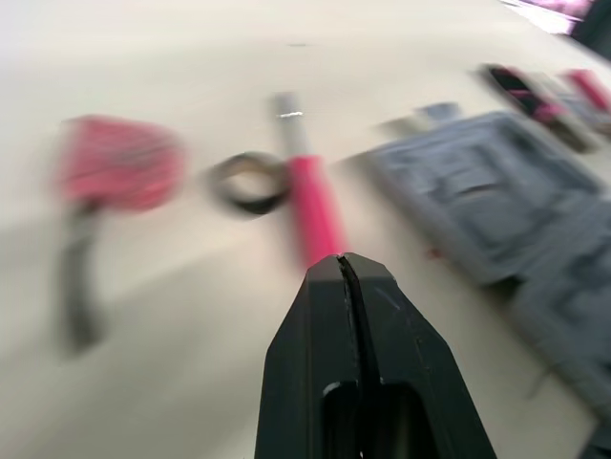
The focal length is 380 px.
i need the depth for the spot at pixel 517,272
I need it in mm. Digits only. 218
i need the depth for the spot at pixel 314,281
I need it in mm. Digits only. 78
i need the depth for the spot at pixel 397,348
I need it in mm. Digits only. 64
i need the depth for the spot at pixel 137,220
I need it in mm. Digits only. 180
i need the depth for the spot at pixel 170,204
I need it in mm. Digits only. 191
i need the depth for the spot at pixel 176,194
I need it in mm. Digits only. 195
